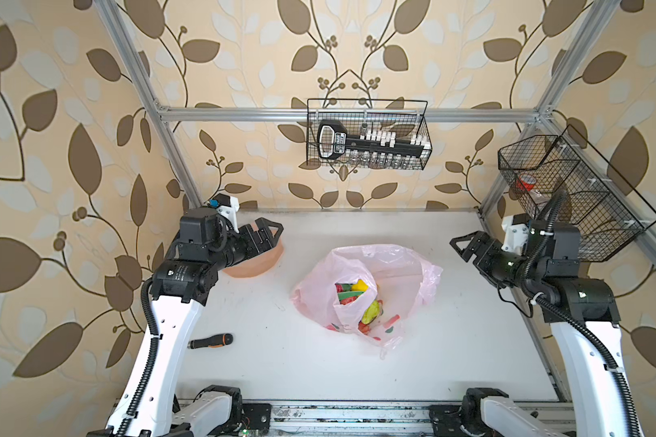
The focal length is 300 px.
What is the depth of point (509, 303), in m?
0.551
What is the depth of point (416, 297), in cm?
69.0
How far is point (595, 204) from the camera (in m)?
0.713
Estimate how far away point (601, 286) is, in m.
0.422
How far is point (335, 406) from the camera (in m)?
0.785
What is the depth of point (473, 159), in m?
1.077
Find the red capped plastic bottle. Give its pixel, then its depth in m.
(528, 180), 0.893 m
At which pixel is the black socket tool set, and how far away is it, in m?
(402, 153), 0.866 m
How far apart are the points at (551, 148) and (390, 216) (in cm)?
56.1
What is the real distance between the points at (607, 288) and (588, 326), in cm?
6.6
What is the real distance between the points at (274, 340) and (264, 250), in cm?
72.2
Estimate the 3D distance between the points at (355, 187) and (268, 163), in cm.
34.8
